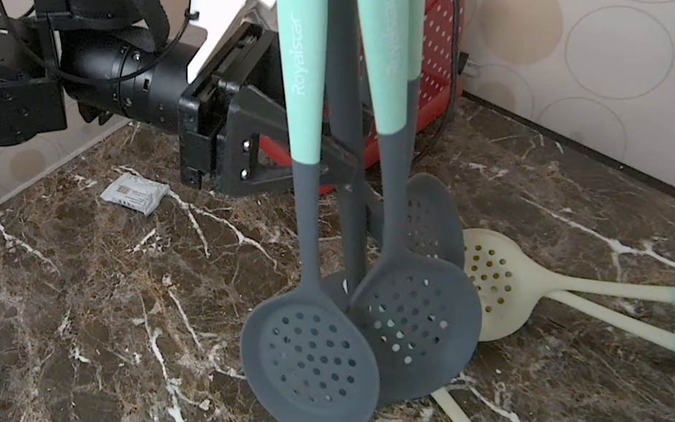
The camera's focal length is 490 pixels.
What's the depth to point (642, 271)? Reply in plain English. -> Close to 56.5 centimeters.
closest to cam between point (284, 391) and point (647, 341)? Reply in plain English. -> It's point (284, 391).
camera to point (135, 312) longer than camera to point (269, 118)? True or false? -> true
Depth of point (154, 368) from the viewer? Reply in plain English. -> Roughly 49.0 centimeters from the viewpoint.
